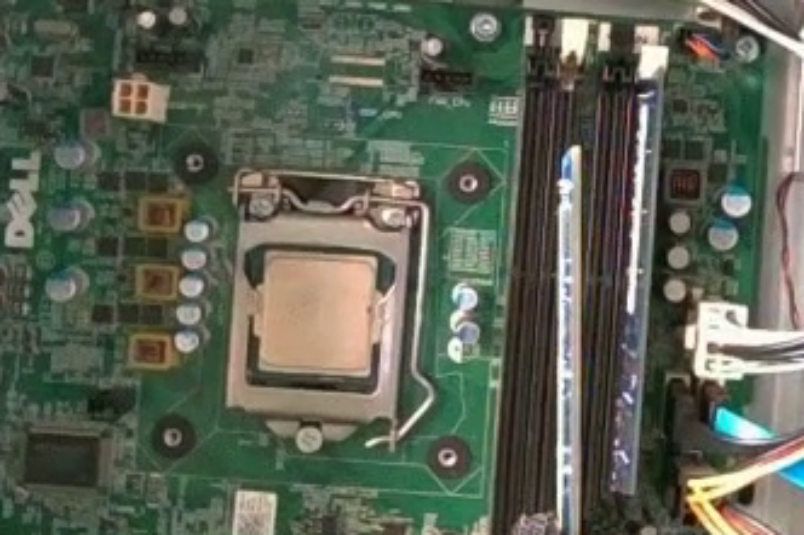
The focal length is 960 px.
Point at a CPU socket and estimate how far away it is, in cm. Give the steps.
Location: (330, 248)
Edge pixels: (327, 439), (339, 178)
Apparent size = √((339 − 327)² + (439 − 178)²) = 261 px
True size ≈ 7.1 cm
Distance from the camera = focal length × true size ÷ apparent size = 960 × 7.1 ÷ 261 = 26.1 cm
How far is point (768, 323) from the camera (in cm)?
27.6
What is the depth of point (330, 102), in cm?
26.6
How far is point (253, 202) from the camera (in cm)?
26.2
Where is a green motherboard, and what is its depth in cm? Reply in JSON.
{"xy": [202, 204], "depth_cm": 26.2}
